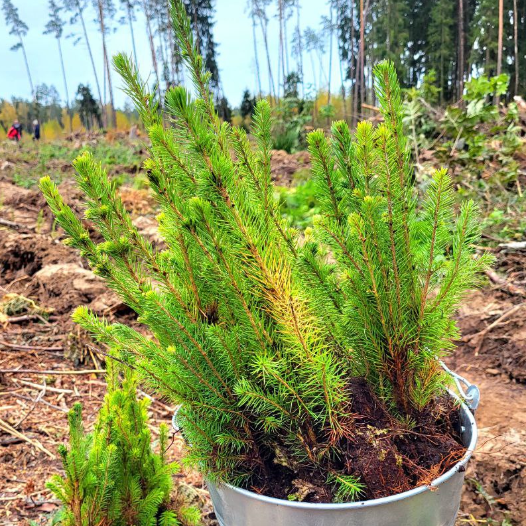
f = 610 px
Which of the two, the young conifer seedling seen at [282, 296] or the bucket rim, is bigger when measured along its longest axis?
Going with the young conifer seedling.

Say the depth of the young conifer seedling seen at [282, 296].
Approximately 0.599 meters.

What depth would a depth sensor at the camera report for the bucket rim?
Looks like 0.603 meters.

